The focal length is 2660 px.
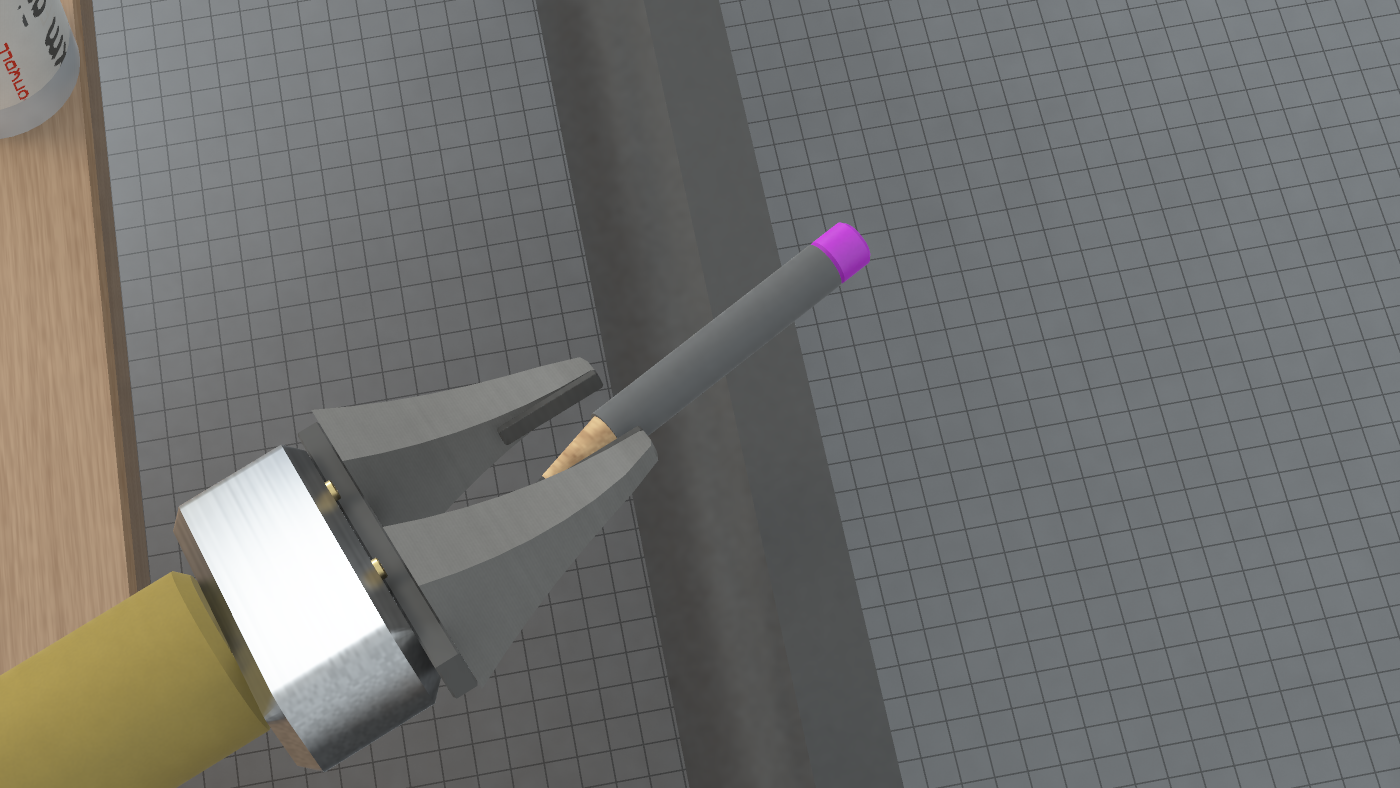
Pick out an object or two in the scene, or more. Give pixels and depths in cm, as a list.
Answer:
- marker (723, 343): 60.0 cm

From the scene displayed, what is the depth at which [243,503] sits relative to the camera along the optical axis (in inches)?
23.84

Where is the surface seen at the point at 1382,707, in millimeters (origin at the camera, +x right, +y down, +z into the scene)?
(352, 162, 1370)

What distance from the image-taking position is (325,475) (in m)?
0.61

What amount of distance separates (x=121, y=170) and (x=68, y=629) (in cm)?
82.7

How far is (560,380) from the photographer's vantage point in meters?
0.61

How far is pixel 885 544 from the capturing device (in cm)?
141.8

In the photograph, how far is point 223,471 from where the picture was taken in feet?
4.75

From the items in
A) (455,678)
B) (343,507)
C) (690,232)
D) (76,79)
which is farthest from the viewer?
(76,79)

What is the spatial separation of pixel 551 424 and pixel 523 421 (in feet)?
2.78

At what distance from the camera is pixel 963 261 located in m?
1.50

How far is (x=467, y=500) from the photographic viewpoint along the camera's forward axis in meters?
1.44

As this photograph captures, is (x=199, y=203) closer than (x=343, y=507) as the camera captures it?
No

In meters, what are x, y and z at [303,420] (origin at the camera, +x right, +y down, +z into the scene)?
(-0.218, 0.015, 1.460)

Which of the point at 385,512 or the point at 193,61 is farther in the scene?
the point at 193,61

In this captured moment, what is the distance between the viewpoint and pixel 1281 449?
1.44m

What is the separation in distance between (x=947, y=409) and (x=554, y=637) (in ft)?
0.82

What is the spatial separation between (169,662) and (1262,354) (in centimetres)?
99.7
